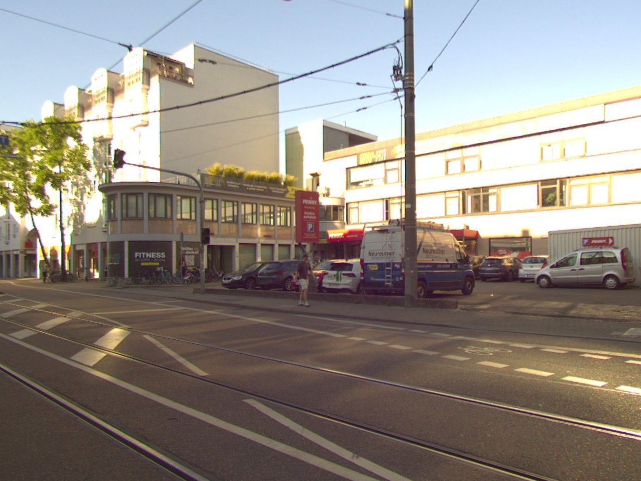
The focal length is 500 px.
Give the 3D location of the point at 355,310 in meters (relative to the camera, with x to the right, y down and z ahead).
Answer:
(0.79, 1.51, 10.86)

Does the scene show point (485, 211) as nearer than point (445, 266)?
No

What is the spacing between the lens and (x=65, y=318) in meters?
10.4

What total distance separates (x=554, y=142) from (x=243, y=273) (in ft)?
70.4

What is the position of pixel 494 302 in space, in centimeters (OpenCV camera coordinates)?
(427, 148, 1181)

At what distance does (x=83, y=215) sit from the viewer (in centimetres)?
4982

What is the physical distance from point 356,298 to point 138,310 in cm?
577

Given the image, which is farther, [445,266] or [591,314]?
[445,266]

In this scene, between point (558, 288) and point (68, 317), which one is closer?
point (68, 317)

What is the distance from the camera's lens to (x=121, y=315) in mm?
10581

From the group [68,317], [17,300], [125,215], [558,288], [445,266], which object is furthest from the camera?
[125,215]

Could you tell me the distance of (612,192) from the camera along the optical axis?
28.1 meters

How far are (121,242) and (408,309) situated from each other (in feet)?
89.0

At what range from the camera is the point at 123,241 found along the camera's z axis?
110ft

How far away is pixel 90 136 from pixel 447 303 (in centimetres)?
4520

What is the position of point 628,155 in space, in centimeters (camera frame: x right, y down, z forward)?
(1815, -491, 2795)

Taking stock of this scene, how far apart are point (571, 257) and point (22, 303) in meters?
20.7

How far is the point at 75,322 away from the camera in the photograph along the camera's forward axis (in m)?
9.74

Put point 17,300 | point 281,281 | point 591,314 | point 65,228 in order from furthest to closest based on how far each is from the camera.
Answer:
1. point 65,228
2. point 281,281
3. point 17,300
4. point 591,314

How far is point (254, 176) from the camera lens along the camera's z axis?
3996 cm

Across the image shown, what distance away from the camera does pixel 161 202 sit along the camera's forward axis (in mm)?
34387

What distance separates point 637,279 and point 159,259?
26.9 m

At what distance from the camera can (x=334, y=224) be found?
41002 mm
